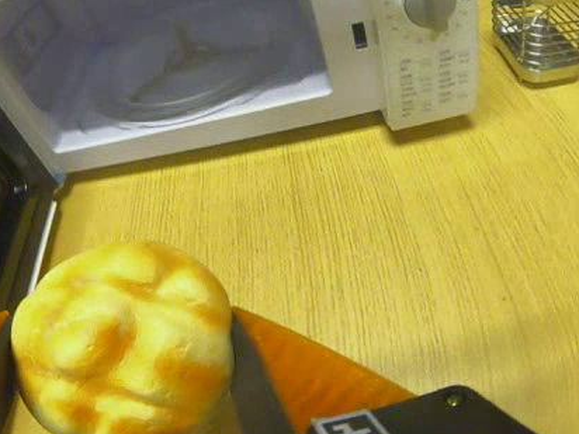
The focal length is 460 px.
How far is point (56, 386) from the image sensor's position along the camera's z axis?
0.11 m

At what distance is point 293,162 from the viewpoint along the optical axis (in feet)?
1.19

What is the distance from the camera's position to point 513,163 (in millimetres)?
326

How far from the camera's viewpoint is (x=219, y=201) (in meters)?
0.35

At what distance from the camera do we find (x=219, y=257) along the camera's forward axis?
31.9 cm

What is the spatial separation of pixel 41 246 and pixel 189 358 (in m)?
0.27

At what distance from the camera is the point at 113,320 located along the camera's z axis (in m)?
0.11

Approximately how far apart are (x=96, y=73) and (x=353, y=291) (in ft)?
1.28

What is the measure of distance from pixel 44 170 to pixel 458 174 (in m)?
0.35

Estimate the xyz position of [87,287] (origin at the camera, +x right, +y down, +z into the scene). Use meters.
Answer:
(-0.055, 0.024, 0.120)

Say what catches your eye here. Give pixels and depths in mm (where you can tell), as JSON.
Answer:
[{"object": "round golden bread bun", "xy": [122, 343], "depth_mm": 113}, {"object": "glass turntable", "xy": [186, 86]}, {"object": "wire mesh holder", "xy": [538, 17]}, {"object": "wooden table", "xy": [475, 247], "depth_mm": 292}]

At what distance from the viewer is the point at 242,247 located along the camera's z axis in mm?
321

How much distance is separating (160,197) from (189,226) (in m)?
0.05

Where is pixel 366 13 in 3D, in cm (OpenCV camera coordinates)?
(6.0, -14.7, 27.6)

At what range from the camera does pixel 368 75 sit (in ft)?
1.07

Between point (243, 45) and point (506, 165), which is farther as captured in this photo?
point (243, 45)

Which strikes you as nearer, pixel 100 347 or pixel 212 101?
pixel 100 347

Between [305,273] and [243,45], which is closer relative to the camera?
[305,273]
